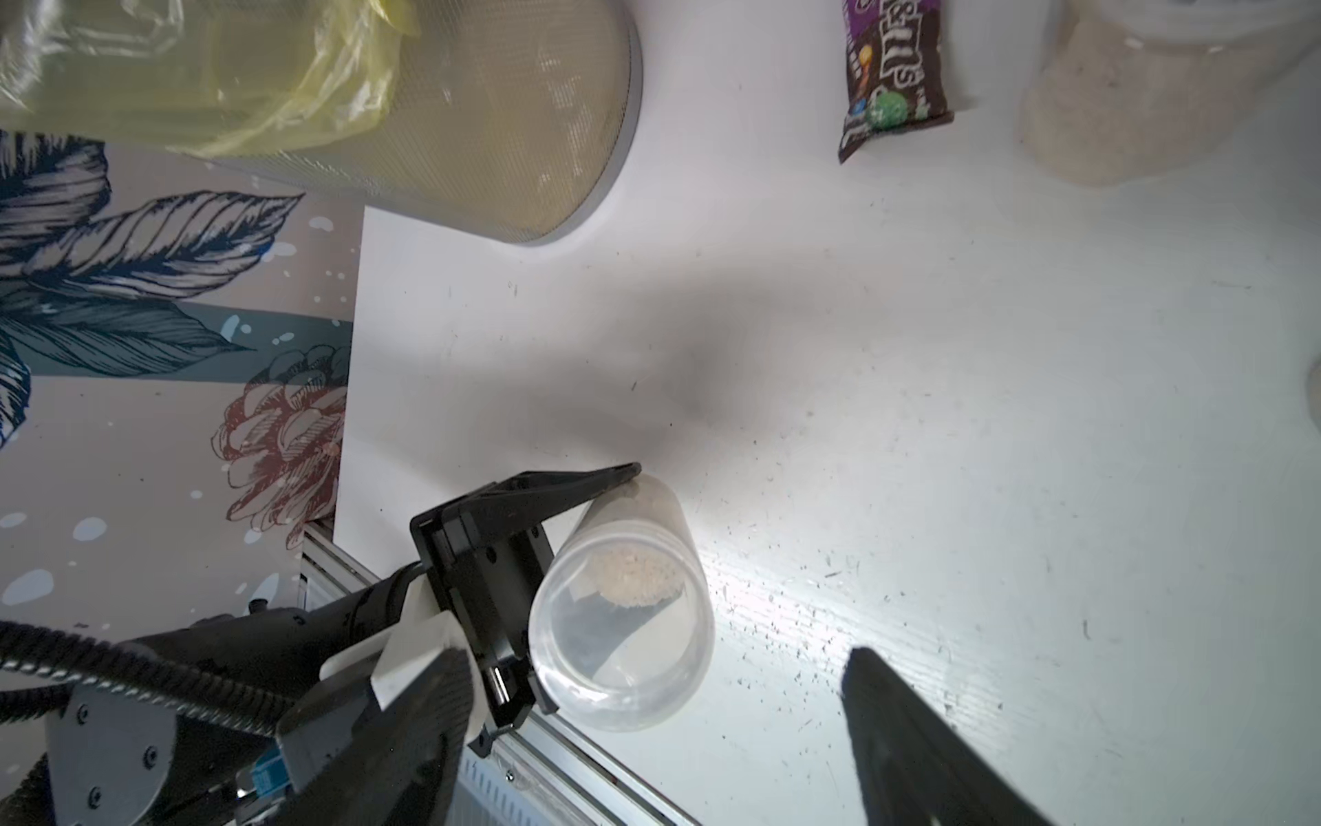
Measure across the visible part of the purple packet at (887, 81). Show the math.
Physical size ≈ 5.1 cm
Endpoints: (847, 81), (941, 81)
Size in the image = 941 − 847 = 94 px
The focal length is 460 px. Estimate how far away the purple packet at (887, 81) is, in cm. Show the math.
Distance from the camera = focal length × physical size / size in the image = 460 × 5.1 / 94 = 25.0 cm
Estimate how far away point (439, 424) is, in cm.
50.1
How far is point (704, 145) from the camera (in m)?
0.338
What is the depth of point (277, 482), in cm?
62.0
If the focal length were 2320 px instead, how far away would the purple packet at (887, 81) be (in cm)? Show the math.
Distance from the camera = focal length × physical size / size in the image = 2320 × 5.1 / 94 = 125.9 cm
